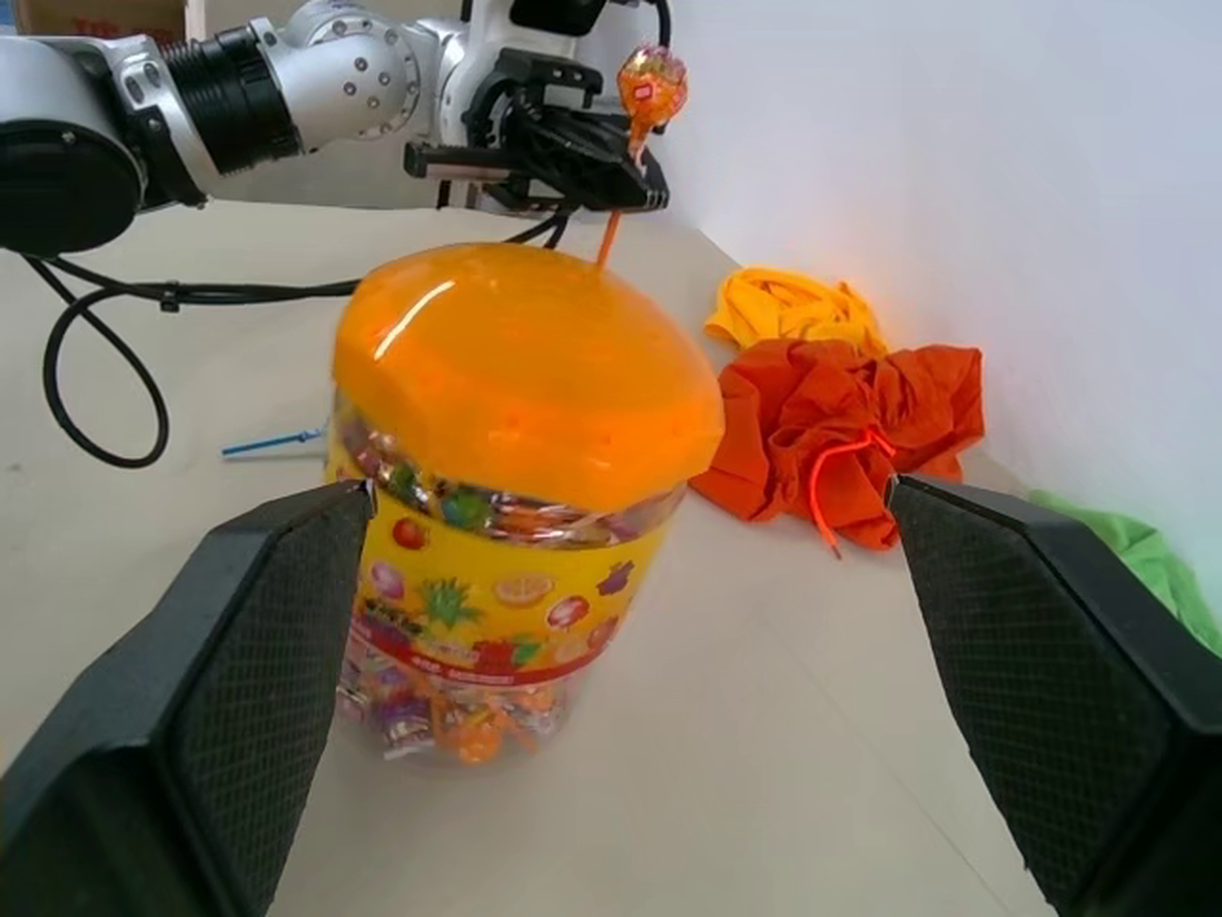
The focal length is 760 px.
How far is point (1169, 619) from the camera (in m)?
0.065
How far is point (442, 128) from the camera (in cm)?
33.8
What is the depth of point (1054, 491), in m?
0.673
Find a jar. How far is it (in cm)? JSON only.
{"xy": [527, 411], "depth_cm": 22.7}
